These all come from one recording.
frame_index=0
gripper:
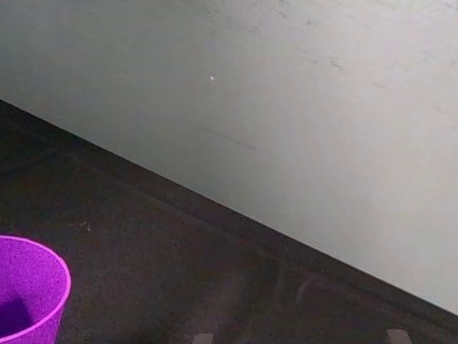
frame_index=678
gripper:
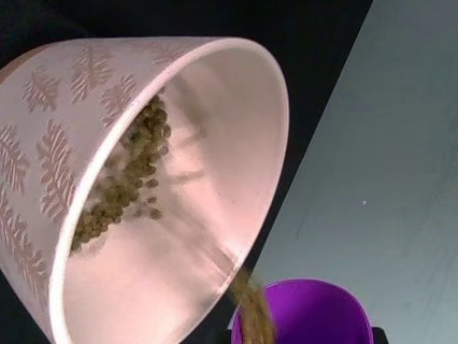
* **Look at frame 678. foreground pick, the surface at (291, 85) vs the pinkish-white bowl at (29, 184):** The pinkish-white bowl at (29, 184)
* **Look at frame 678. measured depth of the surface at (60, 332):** 11.6 centimetres
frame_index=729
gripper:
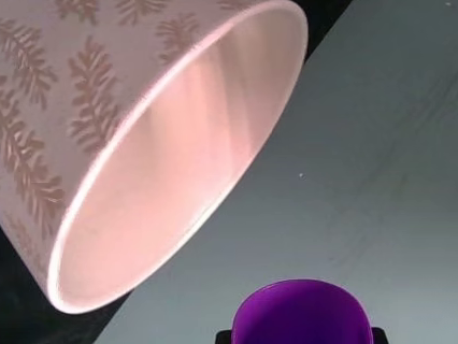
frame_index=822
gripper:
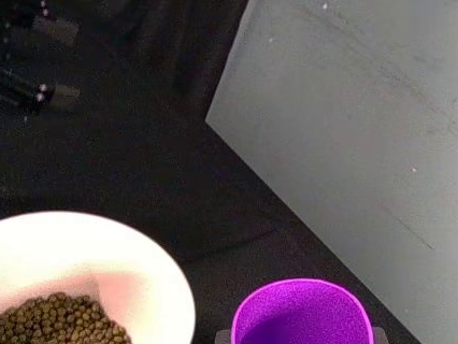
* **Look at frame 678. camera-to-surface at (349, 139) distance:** 74.1 centimetres
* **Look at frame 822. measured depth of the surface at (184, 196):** 46.4 centimetres
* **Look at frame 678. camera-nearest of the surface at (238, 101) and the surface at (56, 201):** The surface at (56, 201)
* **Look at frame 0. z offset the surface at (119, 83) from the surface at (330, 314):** 46.2 centimetres
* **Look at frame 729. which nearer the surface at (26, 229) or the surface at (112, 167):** The surface at (26, 229)
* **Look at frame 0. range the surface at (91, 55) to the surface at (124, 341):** 64.2 centimetres
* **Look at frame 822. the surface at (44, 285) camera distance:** 28.4 centimetres
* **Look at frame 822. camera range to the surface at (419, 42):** 65.7 centimetres
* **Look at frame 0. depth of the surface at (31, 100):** 89.5 centimetres
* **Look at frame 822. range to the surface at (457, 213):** 63.8 centimetres
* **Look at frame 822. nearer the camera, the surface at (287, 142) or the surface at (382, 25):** The surface at (382, 25)
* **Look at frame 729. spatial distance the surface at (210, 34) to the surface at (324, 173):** 65.9 centimetres
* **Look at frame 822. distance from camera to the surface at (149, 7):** 85.9 centimetres
